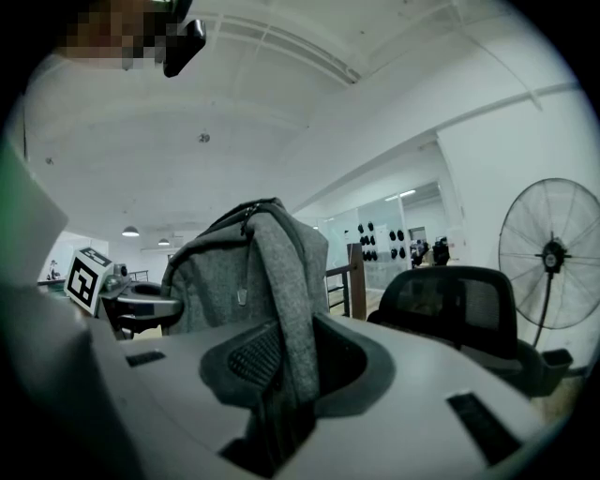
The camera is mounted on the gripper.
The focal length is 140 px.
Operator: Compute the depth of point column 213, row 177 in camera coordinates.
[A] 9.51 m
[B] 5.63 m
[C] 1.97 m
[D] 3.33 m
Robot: [D] 3.33 m
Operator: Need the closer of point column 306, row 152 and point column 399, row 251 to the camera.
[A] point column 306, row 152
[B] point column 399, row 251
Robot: [A] point column 306, row 152
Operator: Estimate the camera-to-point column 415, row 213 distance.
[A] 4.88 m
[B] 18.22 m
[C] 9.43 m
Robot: [A] 4.88 m
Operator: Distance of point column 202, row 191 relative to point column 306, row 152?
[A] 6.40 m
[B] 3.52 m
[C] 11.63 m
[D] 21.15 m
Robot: [B] 3.52 m
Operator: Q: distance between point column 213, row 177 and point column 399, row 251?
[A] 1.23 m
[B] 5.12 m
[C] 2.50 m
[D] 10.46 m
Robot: [B] 5.12 m
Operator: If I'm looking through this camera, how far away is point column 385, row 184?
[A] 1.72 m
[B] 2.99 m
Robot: [B] 2.99 m
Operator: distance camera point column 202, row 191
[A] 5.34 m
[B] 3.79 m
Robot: [B] 3.79 m
